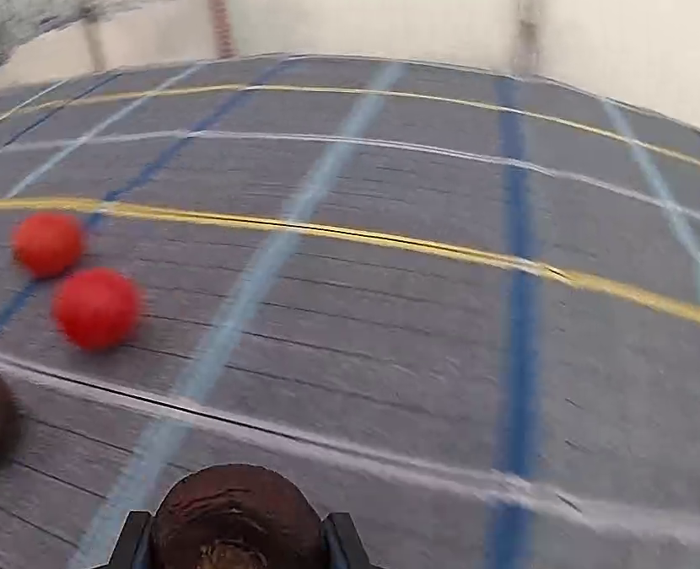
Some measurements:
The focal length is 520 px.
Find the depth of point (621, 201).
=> 27.6 centimetres.
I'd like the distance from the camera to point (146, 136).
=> 34.9 centimetres.
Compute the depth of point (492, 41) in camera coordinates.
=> 73.7 centimetres.
